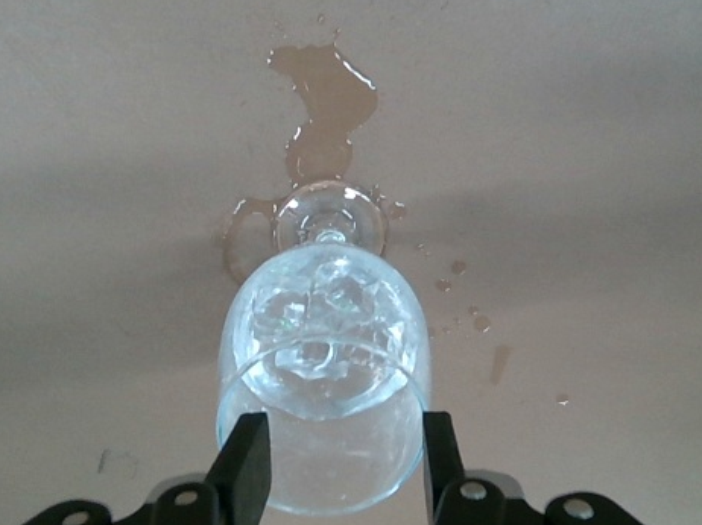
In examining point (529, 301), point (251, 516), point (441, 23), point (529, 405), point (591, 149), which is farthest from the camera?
point (529, 405)

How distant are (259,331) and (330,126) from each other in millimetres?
196

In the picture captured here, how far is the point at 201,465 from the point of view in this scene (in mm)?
422

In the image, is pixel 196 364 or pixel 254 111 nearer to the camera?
pixel 254 111

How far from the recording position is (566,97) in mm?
337

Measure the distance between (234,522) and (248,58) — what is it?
0.874ft

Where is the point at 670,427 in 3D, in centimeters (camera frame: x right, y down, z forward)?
(23.1, 11.9, 41.8)

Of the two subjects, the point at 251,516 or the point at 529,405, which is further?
the point at 529,405

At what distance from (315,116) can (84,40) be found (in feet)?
0.438

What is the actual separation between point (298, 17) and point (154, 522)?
279 millimetres

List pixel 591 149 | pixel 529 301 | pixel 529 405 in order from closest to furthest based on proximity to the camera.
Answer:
pixel 591 149, pixel 529 301, pixel 529 405

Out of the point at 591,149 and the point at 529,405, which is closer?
the point at 591,149

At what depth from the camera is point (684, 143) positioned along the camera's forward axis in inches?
13.66

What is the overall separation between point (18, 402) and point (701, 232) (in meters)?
0.461

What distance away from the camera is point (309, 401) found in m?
0.175

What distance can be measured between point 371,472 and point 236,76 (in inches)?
9.58

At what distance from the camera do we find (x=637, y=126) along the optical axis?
34.3 cm

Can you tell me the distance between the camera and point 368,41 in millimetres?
326

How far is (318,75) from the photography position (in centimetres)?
33.2

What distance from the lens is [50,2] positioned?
31.9 centimetres

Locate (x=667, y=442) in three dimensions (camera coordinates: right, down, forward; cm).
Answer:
(23.2, 13.2, 42.3)

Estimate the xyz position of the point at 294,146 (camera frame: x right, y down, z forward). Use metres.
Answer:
(-0.033, -0.069, 0.347)

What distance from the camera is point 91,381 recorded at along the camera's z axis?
399 mm
